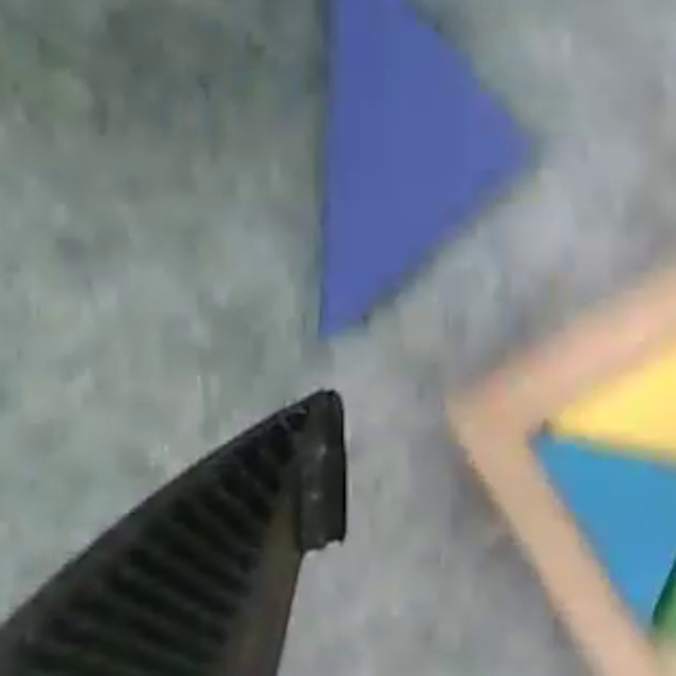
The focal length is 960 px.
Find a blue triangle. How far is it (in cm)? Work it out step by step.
Pixel: (425, 144)
Opposite edges: (329, 129), (522, 136)
Size in pixels = √((522 - 329)² + (136 - 129)²) = 193 px
Real size ≈ 3.2 cm
Depth = focal length · real size / size in pixels = 960 · 3.2 / 193 = 15.9 cm
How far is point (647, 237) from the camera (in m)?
0.177
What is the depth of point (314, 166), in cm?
16.7
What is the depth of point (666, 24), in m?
0.167
